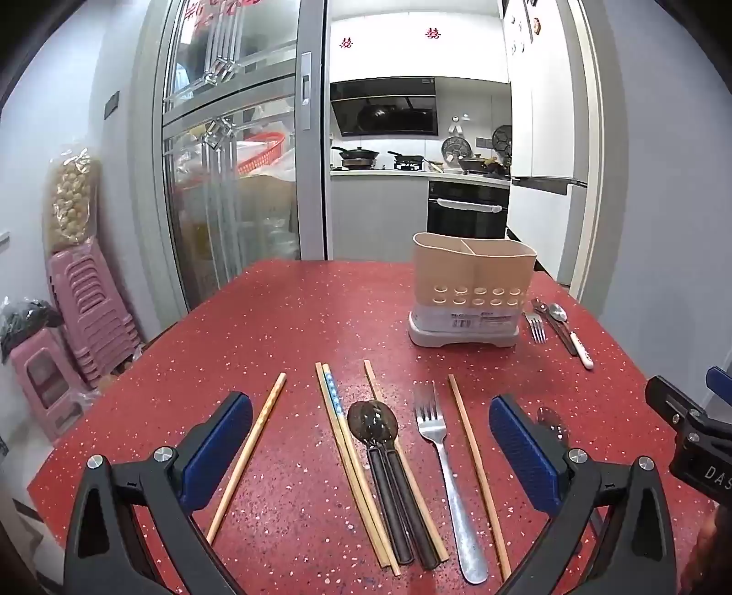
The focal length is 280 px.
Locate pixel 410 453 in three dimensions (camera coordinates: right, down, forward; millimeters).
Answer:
(36, 121, 221)

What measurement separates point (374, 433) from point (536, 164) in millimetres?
1051

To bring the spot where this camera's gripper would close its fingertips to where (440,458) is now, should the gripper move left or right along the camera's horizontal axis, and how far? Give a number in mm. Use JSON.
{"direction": "right", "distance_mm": 60}

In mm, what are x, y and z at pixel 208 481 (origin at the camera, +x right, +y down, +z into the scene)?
(-49, 51, 65)

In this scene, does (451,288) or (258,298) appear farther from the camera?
(258,298)

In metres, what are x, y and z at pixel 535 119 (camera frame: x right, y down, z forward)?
(0.614, -0.713, 0.723)

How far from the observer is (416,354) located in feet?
1.150

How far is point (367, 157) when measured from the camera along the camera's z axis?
2.047 metres

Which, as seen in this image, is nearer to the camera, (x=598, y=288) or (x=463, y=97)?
(x=598, y=288)

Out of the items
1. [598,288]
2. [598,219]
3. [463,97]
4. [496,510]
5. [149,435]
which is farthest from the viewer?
[463,97]

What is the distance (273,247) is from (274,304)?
0.465m

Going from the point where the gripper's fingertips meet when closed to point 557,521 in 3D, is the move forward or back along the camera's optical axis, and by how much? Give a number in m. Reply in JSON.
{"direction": "back", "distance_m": 0.090}

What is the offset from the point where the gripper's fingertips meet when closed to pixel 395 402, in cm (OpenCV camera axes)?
(2.6, 5.6, 14.6)

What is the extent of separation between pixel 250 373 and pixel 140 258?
3.221ft

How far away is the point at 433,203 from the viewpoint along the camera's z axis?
1.880 meters

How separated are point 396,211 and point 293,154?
1413mm

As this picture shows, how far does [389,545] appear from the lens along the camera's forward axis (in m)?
0.144

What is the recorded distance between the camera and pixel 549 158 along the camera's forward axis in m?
0.648

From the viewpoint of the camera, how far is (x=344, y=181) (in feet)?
6.534

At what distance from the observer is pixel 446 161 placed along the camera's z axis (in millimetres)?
2119

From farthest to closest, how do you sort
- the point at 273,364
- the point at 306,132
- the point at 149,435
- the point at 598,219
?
the point at 306,132 → the point at 598,219 → the point at 273,364 → the point at 149,435

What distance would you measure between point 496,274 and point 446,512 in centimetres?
25.7

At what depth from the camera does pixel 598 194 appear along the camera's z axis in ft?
1.297

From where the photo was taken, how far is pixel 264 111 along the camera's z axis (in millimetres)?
574

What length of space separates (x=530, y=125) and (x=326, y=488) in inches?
49.88

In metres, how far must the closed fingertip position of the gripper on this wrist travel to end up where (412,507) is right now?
0.117

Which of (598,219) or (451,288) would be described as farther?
(598,219)
